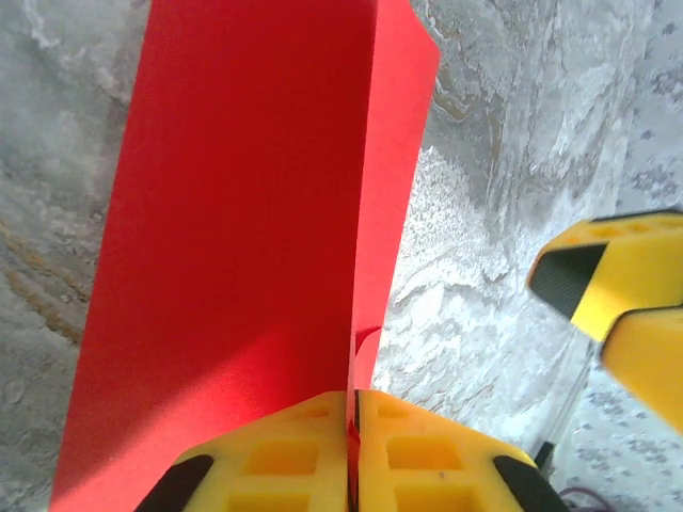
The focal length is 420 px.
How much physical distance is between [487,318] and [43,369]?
213 mm

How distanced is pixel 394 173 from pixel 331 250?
37 mm

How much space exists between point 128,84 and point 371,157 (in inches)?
2.78

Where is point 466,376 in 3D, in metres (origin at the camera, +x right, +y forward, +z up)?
(0.067, 0.233, -0.067)

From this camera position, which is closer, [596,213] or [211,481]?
[211,481]

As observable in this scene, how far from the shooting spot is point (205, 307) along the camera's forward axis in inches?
3.62

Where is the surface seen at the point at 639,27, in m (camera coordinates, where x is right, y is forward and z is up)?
(0.281, 0.398, 0.220)

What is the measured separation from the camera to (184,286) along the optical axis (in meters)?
0.09

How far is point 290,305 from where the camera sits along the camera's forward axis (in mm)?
111

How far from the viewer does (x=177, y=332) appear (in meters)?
0.09

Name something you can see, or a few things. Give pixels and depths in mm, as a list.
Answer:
- sheet (235,213): 92 mm

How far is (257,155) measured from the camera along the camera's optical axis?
3.68 inches

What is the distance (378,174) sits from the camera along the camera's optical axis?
5.14 inches

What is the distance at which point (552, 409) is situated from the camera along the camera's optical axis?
46.3cm

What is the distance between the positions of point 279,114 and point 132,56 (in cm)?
3.2

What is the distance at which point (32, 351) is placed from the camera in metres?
0.07

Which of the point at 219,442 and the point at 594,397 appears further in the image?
the point at 594,397

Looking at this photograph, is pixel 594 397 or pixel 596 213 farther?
pixel 594 397
